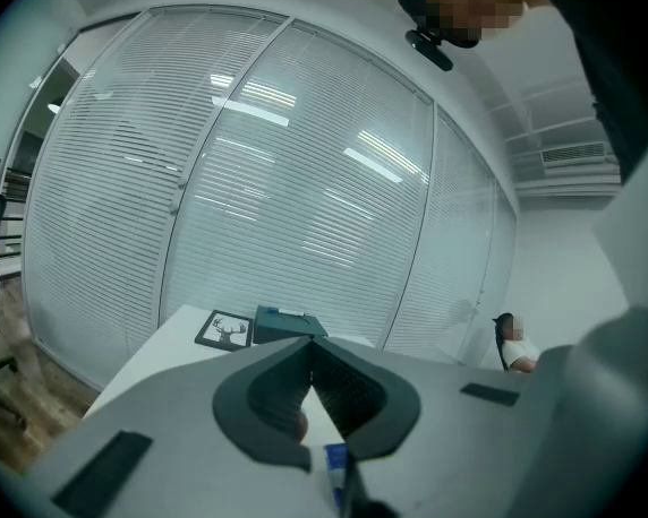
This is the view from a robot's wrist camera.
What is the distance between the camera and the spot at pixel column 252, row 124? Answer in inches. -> It's about 19.7 in away.
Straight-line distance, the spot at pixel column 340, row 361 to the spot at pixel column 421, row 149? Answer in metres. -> Around 1.130 m.
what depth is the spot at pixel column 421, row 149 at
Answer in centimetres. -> Somewhere near 80.0 cm.
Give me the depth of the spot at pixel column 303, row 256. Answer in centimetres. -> Depth: 63.6 cm.
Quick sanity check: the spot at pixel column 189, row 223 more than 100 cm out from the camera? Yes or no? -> No.
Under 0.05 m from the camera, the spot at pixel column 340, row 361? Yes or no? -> No.
